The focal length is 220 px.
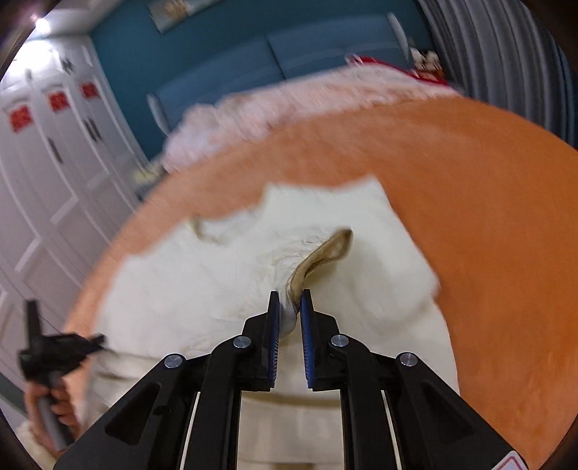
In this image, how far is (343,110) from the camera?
0.895m

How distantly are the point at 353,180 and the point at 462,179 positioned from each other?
205mm

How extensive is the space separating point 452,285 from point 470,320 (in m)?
0.044

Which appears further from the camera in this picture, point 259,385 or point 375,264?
point 375,264

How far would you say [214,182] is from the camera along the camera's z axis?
67.8 centimetres

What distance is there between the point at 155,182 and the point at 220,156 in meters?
0.871

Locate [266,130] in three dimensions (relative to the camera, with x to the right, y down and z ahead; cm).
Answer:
(-11.3, -52.5, 93.9)

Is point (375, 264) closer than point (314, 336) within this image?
No

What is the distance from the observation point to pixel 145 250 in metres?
0.499

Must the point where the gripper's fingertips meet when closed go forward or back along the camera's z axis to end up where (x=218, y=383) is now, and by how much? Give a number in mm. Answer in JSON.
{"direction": "back", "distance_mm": 75}

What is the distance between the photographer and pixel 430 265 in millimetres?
207

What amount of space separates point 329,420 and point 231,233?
322 mm

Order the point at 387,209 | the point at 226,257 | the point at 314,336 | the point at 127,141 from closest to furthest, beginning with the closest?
the point at 314,336, the point at 387,209, the point at 226,257, the point at 127,141

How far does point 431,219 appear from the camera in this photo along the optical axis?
254 mm

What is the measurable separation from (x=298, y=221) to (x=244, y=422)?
25.5 cm

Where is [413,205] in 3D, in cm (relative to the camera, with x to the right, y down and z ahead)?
(17.6, -5.4, 28.4)

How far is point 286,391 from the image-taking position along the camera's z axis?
15.3cm

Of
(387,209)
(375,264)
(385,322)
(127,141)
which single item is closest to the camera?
(385,322)

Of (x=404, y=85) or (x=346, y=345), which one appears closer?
(x=346, y=345)

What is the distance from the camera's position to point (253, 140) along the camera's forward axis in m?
0.940

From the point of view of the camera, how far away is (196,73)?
1125 mm

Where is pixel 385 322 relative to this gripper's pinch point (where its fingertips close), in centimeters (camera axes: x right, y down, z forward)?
(7.8, 2.9, 3.8)

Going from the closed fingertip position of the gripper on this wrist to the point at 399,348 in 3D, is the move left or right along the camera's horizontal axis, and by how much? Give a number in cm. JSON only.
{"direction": "right", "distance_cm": 8.3}

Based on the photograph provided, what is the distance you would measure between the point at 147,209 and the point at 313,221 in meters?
0.805

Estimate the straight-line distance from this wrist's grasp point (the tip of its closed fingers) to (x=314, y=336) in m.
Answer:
0.047

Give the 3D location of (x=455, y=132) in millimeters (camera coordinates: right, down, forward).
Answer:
(447, -302, 426)

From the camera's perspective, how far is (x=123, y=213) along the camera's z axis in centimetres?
133.3
